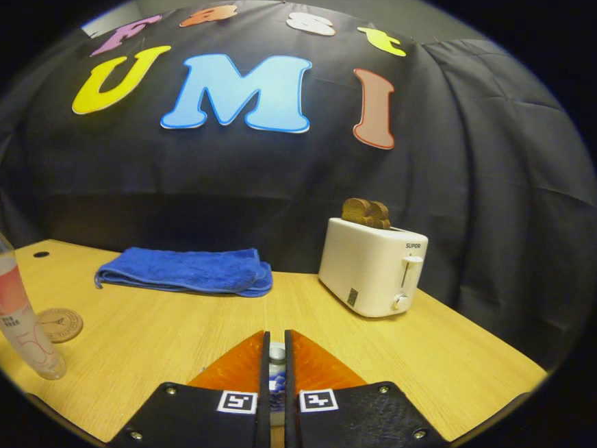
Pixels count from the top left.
the teapot lid @ (277, 354) depth = 4.2 in
point (250, 248) depth estimate = 19.8 in
relative depth point (339, 118) wrt point (313, 388) = 17.0 in
point (394, 309) depth (from camera) = 12.6 in
viewer distance to point (391, 317) = 13.2 in
farthest of point (131, 183) and point (248, 323) = Point (131, 183)
the teapot lid @ (277, 354) → point (391, 317) length = 12.1 in
straight-line distance point (339, 118) to point (250, 248) = 17.2 in
